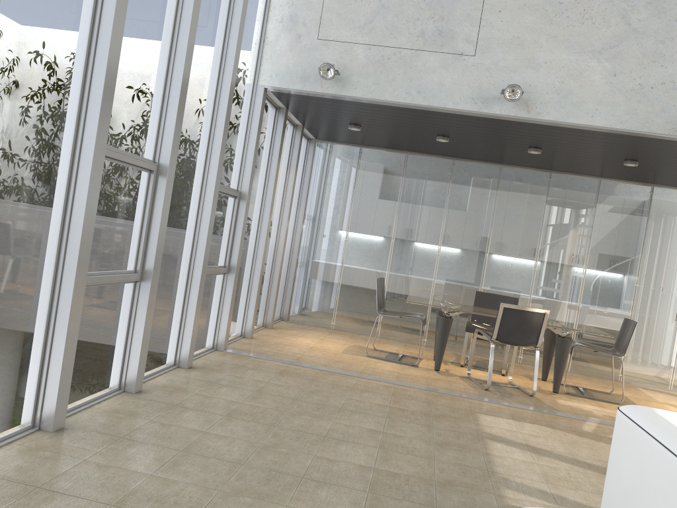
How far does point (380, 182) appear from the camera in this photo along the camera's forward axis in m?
8.45

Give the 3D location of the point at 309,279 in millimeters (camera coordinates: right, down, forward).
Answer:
(-422, 374, 8607)

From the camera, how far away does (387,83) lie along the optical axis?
568cm

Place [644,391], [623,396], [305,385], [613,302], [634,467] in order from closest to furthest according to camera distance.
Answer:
1. [634,467]
2. [305,385]
3. [623,396]
4. [644,391]
5. [613,302]

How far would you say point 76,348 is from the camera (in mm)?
3306

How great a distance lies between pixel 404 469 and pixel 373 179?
5505 mm

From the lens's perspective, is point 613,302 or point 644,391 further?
point 613,302

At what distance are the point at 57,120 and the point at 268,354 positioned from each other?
3607 mm

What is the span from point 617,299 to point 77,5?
738 centimetres

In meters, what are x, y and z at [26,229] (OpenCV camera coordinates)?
(-1.55, -0.12, 2.91)

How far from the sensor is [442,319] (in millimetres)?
6606

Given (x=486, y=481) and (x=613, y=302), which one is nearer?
(x=486, y=481)

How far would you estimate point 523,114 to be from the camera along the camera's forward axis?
18.0 feet

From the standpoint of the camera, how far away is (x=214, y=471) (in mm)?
3033

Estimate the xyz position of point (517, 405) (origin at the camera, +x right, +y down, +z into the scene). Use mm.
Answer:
(1690, 1434, 5542)

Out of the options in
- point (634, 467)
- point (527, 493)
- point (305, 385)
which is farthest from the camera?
point (305, 385)

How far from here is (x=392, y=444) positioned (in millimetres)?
3896

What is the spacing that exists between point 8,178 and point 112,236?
1.01 meters

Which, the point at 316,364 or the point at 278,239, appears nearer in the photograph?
the point at 316,364

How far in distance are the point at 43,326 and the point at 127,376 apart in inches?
41.9

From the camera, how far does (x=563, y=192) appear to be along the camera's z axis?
8064 millimetres

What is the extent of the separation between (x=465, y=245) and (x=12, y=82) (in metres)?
6.52

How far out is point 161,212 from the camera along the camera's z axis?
4082 mm
